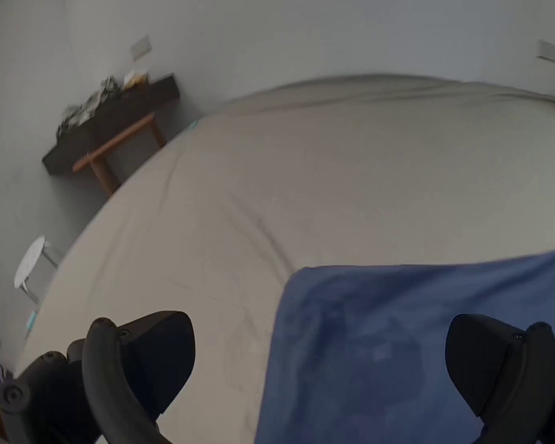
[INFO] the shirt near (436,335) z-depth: 5.6 inches
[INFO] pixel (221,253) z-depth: 11.3 inches
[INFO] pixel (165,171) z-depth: 21.9 inches
